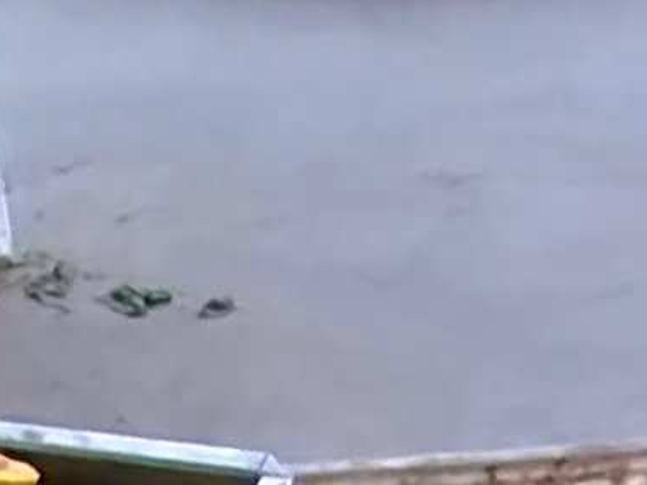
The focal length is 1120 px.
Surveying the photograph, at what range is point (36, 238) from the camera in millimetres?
1781

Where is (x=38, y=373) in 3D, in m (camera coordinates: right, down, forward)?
(-0.393, 0.180, 1.528)

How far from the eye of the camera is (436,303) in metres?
1.591

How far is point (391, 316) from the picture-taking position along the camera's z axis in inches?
63.04

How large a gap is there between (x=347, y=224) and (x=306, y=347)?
0.614ft

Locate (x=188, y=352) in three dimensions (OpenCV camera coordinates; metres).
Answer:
(-0.188, 0.154, 1.545)

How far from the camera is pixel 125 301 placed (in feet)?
5.053

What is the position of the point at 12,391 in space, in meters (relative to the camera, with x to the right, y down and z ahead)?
(-0.427, 0.205, 1.520)

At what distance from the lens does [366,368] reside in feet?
5.306

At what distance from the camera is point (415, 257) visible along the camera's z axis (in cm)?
158.6

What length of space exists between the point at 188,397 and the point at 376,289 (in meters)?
0.308

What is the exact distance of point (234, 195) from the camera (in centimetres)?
162.9

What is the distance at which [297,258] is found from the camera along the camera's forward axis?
1602 mm

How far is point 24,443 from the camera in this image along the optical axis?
71.2 centimetres
